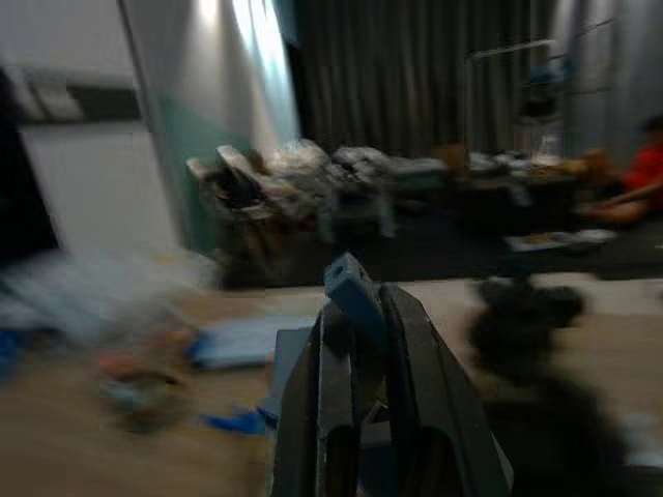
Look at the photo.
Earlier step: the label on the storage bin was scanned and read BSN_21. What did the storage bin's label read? The storage bin's label read BSN_21.
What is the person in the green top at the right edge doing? The person at the right edge is wearing red, not green, and seems to be sitting or crouching low.
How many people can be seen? One, partly in view
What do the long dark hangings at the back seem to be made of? They seem to be made of fabric, like curtains.
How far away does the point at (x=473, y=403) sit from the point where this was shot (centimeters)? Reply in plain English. I'd estimate 7.1 cm.
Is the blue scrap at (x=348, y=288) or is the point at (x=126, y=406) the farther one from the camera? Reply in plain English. The point at (x=126, y=406) is the farther one.
